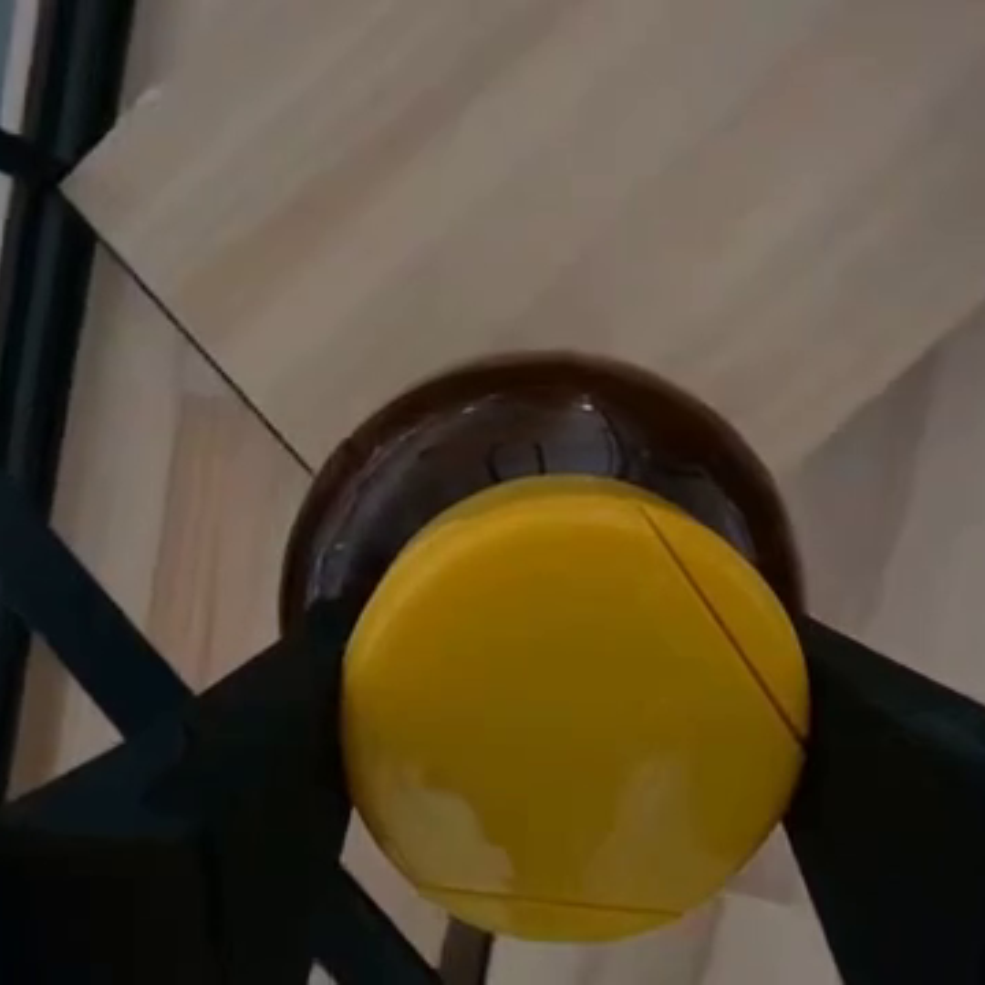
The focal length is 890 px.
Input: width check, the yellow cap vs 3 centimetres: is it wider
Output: yes
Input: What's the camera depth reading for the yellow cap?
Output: 8 centimetres
